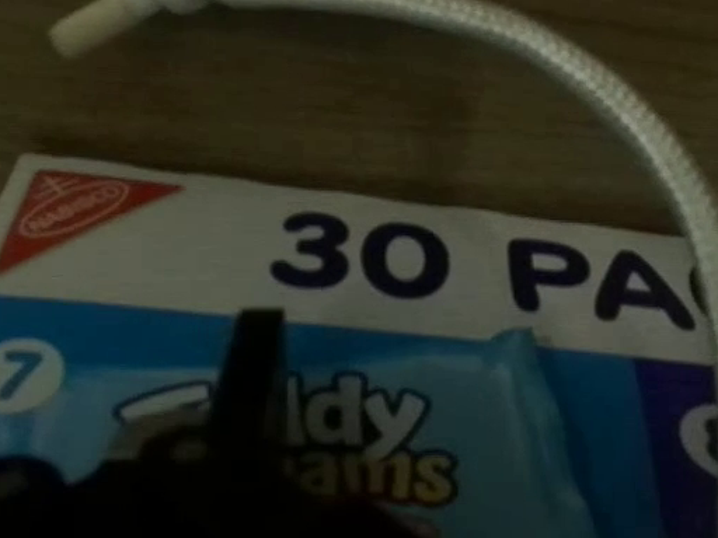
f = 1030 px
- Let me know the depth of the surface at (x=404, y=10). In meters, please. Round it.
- 0.18 m.
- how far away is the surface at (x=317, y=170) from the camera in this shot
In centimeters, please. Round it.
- 21 cm.
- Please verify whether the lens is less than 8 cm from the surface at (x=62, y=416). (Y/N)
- N.
